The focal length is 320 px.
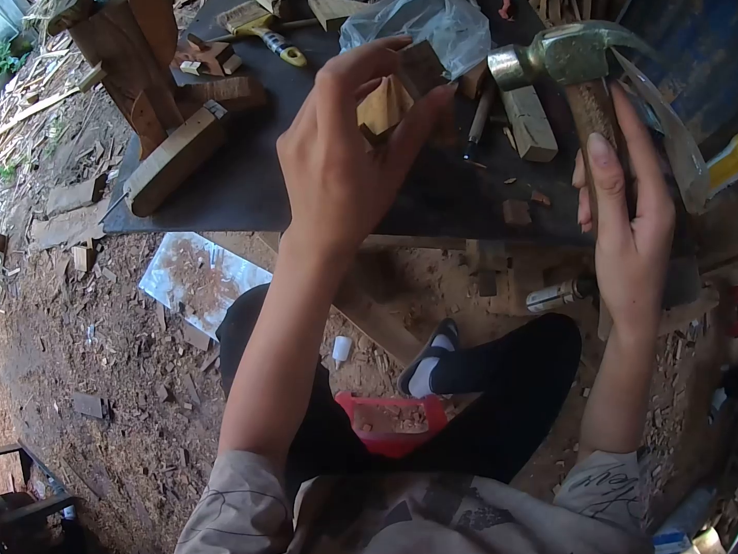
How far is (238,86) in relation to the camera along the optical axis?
0.864 feet

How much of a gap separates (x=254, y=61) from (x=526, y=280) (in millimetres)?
938

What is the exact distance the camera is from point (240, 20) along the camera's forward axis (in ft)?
0.99

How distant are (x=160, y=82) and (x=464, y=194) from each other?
292mm

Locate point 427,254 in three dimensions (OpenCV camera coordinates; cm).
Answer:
(19.9, -7.5, 108.0)

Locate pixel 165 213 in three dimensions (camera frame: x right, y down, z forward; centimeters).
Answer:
(-19.8, -6.2, 26.3)

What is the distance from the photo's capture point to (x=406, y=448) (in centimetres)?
54.5

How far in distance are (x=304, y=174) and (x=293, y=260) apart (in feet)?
0.24

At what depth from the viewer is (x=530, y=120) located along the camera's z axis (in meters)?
0.27

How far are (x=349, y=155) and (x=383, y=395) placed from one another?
99.0 centimetres

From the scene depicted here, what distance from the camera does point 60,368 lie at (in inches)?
38.26

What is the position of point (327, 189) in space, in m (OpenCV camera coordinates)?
(-0.022, -0.048, 0.169)

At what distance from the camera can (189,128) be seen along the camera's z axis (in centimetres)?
24.1

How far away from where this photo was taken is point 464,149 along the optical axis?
0.913 feet

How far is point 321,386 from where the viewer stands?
1.365 feet

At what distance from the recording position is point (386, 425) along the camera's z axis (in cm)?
100.5
